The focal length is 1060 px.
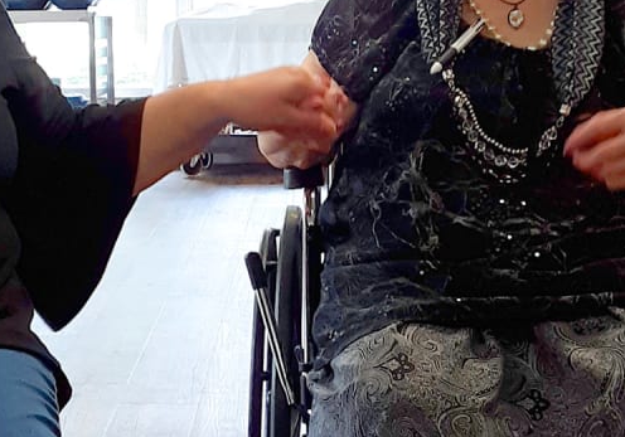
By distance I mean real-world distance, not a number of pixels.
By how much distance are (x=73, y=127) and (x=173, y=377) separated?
1.49 metres

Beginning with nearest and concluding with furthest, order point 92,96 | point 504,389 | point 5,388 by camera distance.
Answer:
point 5,388 → point 504,389 → point 92,96

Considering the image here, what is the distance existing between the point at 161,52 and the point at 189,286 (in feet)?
7.58

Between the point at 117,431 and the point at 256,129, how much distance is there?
4.02ft

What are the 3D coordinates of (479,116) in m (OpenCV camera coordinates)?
(0.23, -0.14, 1.48)

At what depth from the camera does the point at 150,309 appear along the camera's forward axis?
315cm

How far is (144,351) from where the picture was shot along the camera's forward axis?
9.16 ft

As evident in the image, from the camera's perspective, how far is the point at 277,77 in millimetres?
1294

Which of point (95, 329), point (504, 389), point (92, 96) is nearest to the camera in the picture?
point (504, 389)

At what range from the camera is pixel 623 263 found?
4.62ft

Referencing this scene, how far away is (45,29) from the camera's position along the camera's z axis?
608 centimetres

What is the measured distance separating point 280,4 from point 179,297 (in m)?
2.72

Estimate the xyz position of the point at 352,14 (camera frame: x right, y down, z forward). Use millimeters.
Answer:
(60, -308, 1602)

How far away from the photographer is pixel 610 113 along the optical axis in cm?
131

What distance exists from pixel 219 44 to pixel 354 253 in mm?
3961

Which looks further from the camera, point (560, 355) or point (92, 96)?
point (92, 96)

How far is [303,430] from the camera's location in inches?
79.0

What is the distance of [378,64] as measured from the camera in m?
1.55

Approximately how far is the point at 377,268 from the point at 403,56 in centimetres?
33

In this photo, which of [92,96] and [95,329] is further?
[92,96]

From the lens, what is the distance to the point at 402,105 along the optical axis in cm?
150

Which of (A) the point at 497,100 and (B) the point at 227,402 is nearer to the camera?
(A) the point at 497,100

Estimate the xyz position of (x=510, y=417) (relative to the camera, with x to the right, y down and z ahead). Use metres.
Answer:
(0.22, 0.22, 1.25)
